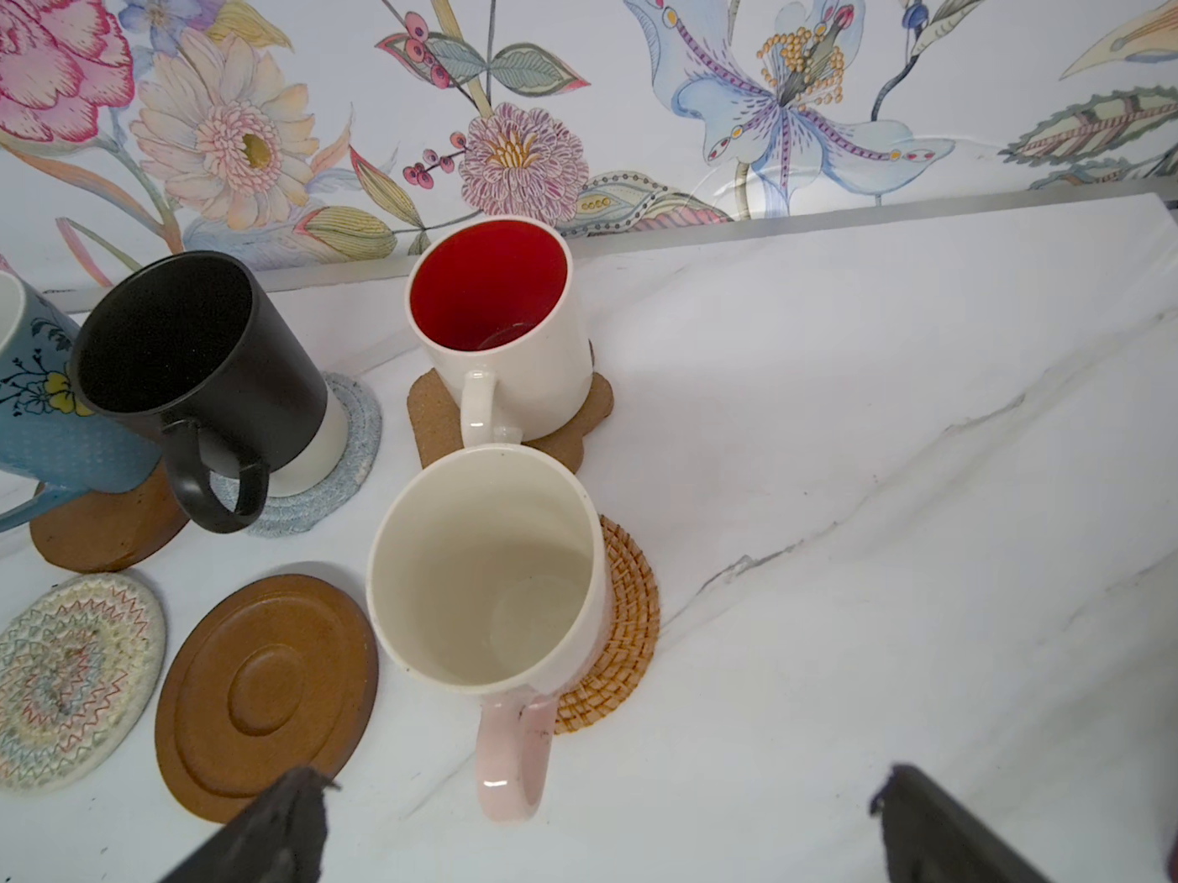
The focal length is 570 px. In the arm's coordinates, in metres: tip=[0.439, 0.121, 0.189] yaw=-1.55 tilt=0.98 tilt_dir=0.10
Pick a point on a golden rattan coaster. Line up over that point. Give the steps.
Golden rattan coaster: pixel (613, 677)
Spot straight below the gripper: (647, 817)
Error right in the image ≈ -0.014 m
Error up in the image ≈ 0.054 m
Image right, in the arm's axes = (cos(yaw), sin(yaw)) = (cos(-1.55), sin(-1.55)) = (0.021, -1.000)
Image up, in the arm's axes = (-sin(yaw), cos(yaw)) = (1.000, 0.021)
Move = error right * image right + error up * image up = -0.014 * (0.021, -1.000) + 0.054 * (1.000, 0.021) = (0.054, 0.015) m
Goal = tip + move = (0.439, 0.121) + (0.054, 0.015) = (0.493, 0.136) m
Length of the move = sqrt(0.054^2 + 0.015^2) = 0.056 m
Lined up before moving (within 0.02 m)? 0.056 >= 0.02, so no
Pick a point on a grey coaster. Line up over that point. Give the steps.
Grey coaster: pixel (294, 512)
Spot straight below the gripper: (647, 817)
Error right in the image ≈ -0.198 m
Error up in the image ≈ 0.142 m
Image right, in the arm's axes = (cos(yaw), sin(yaw)) = (cos(-1.55), sin(-1.55)) = (0.021, -1.000)
Image up, in the arm's axes = (-sin(yaw), cos(yaw)) = (1.000, 0.021)
Move = error right * image right + error up * image up = -0.198 * (0.021, -1.000) + 0.142 * (1.000, 0.021) = (0.138, 0.201) m
Goal = tip + move = (0.439, 0.121) + (0.138, 0.201) = (0.577, 0.322) m
Length of the move = sqrt(0.138^2 + 0.201^2) = 0.244 m
Lined up before moving (within 0.02 m)? 0.244 >= 0.02, so no
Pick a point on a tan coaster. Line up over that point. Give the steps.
Tan coaster: pixel (434, 414)
Spot straight below the gripper: (647, 817)
Error right in the image ≈ -0.121 m
Error up in the image ≈ 0.199 m
Image right, in the arm's axes = (cos(yaw), sin(yaw)) = (cos(-1.55), sin(-1.55)) = (0.021, -1.000)
Image up, in the arm's axes = (-sin(yaw), cos(yaw)) = (1.000, 0.021)
Move = error right * image right + error up * image up = -0.121 * (0.021, -1.000) + 0.199 * (1.000, 0.021) = (0.196, 0.125) m
Goal = tip + move = (0.439, 0.121) + (0.196, 0.125) = (0.635, 0.246) m
Length of the move = sqrt(0.196^2 + 0.125^2) = 0.232 m
Lined up before moving (within 0.02 m)? 0.232 >= 0.02, so no
